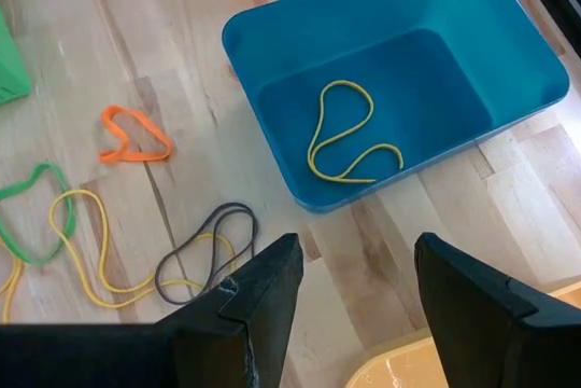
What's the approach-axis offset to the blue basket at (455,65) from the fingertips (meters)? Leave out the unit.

0.21

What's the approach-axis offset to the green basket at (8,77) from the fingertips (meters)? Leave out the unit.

0.14

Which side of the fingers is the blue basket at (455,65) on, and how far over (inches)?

right by 4

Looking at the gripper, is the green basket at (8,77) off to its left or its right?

left

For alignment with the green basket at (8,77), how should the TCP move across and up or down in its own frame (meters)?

left by 0.22, up by 0.05

